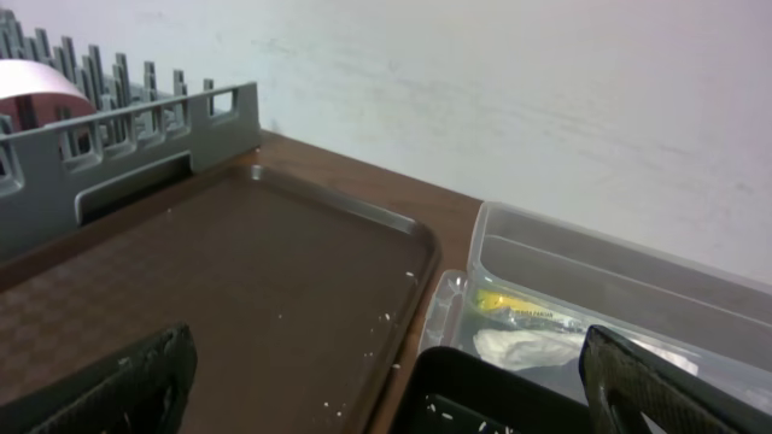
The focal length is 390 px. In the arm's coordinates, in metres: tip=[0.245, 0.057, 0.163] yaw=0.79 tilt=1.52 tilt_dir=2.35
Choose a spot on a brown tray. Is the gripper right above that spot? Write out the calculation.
Brown tray: at (250, 254)
Spot straight below the gripper: below the picture
Offset right in the picture ~ -0.108 m
Offset up in the picture ~ 0.252 m
Picture right, in the arm's axes = (cos(yaw), sin(yaw)) = (cos(0.79), sin(0.79)) = (0.704, 0.710)
Picture up, in the arm's axes = (-sin(yaw), cos(yaw)) = (-0.710, 0.704)
Move = offset right * picture right + offset up * picture up = -0.108 * (0.704, 0.710) + 0.252 * (-0.710, 0.704) = (-0.255, 0.101) m
New position = tip + move = (0.245, 0.057) + (-0.255, 0.101) = (-0.010, 0.158) m
Length of the move = sqrt((-0.255)**2 + 0.101**2) = 0.274 m
Lined up (within 0.02 m)? 0.274 >= 0.02, so no
